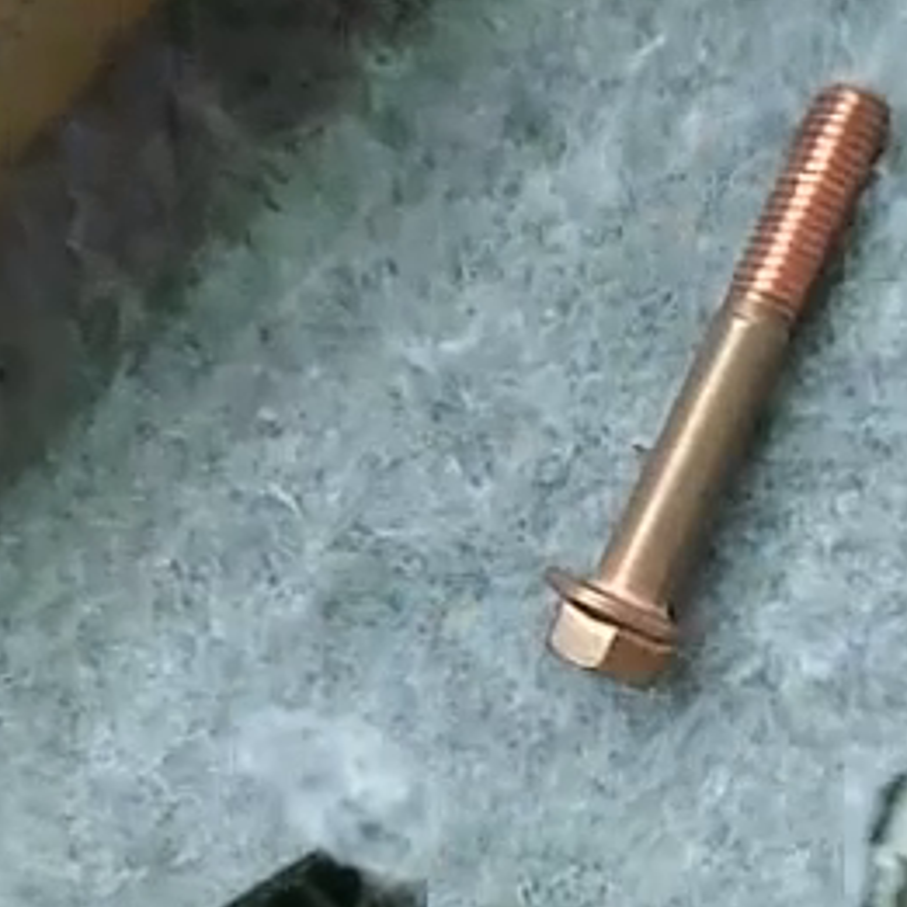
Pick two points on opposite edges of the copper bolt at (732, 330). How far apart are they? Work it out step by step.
Real size ≈ 7.4 cm
Endpoints: (592, 668), (836, 84)
Size in the image = √((836 − 592)² + (668 − 84)²) = 633 px
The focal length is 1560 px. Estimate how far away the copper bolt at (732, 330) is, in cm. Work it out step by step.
Depth = focal length × real size ÷ size in the image = 1560 × 7.4 ÷ 633 = 18.2 cm
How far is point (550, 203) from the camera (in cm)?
19.1
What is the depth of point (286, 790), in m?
0.204
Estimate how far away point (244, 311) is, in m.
0.197
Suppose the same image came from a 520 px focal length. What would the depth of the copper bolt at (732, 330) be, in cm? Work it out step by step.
Depth = focal length × real size ÷ size in the image = 520 × 7.4 ÷ 633 = 6.1 cm
